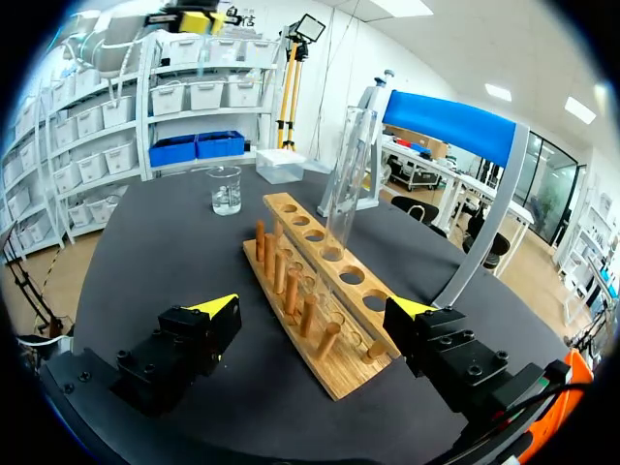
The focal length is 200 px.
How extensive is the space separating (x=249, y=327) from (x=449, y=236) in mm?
2491

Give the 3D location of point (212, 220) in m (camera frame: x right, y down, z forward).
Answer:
(-0.192, -0.011, 0.353)

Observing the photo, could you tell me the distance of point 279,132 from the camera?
63.13 inches

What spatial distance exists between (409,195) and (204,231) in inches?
121.75

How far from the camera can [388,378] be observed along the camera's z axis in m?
0.15

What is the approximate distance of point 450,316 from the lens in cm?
6.4

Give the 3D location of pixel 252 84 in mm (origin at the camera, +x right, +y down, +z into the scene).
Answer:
(-500, -1142, 1307)

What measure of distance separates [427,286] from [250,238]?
0.960ft

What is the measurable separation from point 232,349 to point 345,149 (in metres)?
0.21

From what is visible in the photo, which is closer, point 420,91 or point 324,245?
point 324,245

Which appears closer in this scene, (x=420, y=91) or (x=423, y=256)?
(x=423, y=256)

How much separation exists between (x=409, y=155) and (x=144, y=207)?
190.1 centimetres

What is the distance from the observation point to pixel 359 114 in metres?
0.12

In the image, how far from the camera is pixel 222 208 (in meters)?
0.36

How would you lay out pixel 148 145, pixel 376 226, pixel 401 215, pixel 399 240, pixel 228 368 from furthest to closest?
pixel 148 145 > pixel 401 215 > pixel 376 226 > pixel 399 240 > pixel 228 368

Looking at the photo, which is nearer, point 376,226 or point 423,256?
point 423,256

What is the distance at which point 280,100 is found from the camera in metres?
1.54

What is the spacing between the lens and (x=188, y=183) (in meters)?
0.48

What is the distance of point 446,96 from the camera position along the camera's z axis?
354.5 cm

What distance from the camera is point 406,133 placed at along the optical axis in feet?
9.16

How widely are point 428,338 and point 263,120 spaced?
233.6 centimetres

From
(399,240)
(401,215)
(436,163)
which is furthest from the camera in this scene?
(436,163)

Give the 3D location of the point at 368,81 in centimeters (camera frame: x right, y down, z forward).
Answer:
(82.1, -218.1, 244.8)
